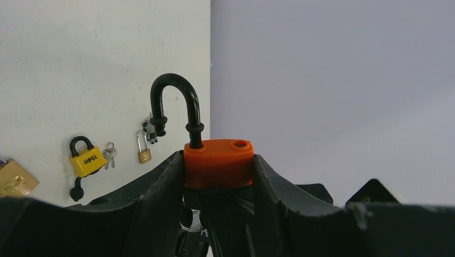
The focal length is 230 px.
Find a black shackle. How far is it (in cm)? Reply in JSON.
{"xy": [173, 80], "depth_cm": 12.6}
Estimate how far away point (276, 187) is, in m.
0.089
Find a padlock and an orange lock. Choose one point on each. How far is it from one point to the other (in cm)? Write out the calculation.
Padlock: pixel (144, 155), depth ≈ 52.2 cm
Orange lock: pixel (218, 163), depth ≈ 13.2 cm
Gap across the image ≈ 18.3 cm
Depth gap = 52.2 - 13.2 = 39.0 cm
Straight-line distance = √(gap across the image² + depth gap²) = √(18.3² + 39.0²) = 43.1 cm
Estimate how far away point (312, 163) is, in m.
0.720
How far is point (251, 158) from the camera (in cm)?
13.5
